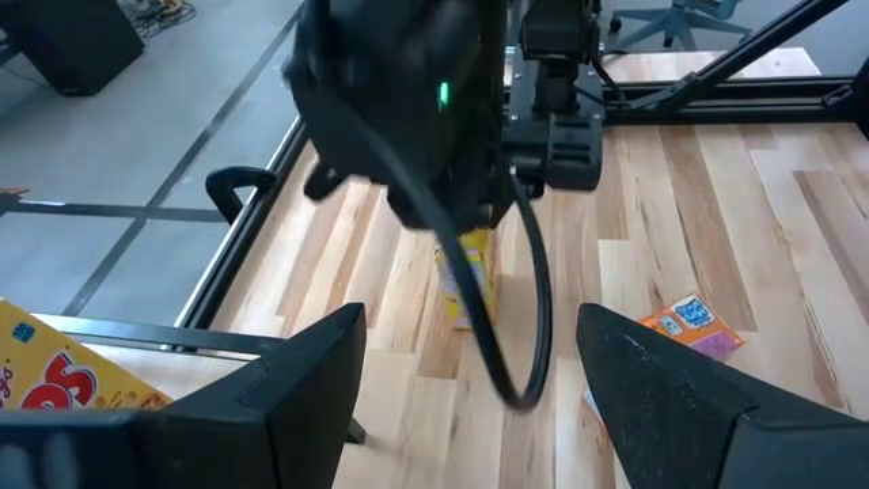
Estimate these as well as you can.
TCP correction for the orange cereal box at column 56, row 375 (mm; count right and up as positive) = -173, -59
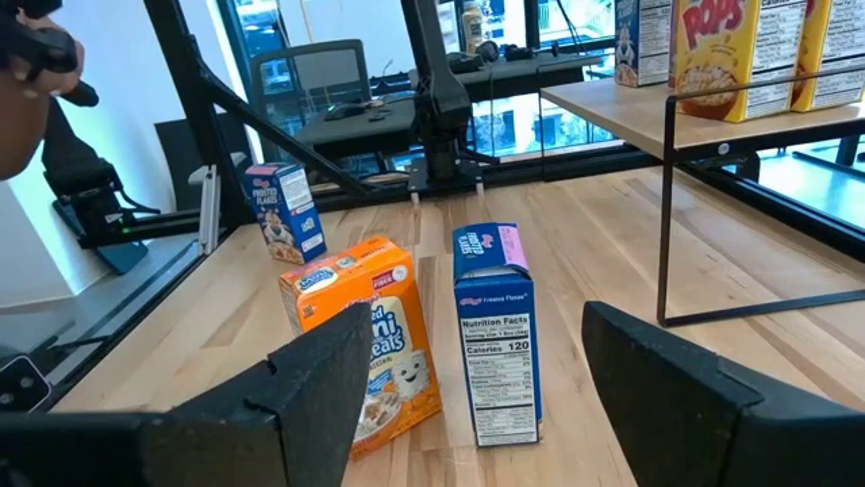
TCP correction for the cereal box at column 737, row 34 (mm; count right and up as positive) = 197, 87
